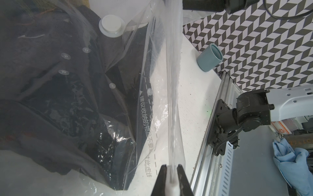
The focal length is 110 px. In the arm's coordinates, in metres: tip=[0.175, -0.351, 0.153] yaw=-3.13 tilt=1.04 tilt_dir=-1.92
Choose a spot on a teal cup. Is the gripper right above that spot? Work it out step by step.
Teal cup: at (209, 58)
Spot straight below the gripper: (161, 164)
Gap right in the picture ≈ 0.252 m
Gap up in the picture ≈ 0.326 m
Picture right, in the arm's axes = (cos(yaw), sin(yaw)) = (cos(-3.13), sin(-3.13)) = (-1.000, -0.012)
Picture up, in the arm's axes = (-sin(yaw), cos(yaw)) = (0.012, -1.000)
Move = gap right × picture right + gap up × picture up = 0.252 × (-1.000, -0.012) + 0.326 × (0.012, -1.000) = (-0.248, -0.329) m
Target = tip + move = (0.175, -0.351) + (-0.248, -0.329) = (-0.073, -0.680) m
Length of the move = √((-0.248)² + (-0.329)²) = 0.412 m
Lined up (within 0.02 m)? 0.412 ≥ 0.02, so no
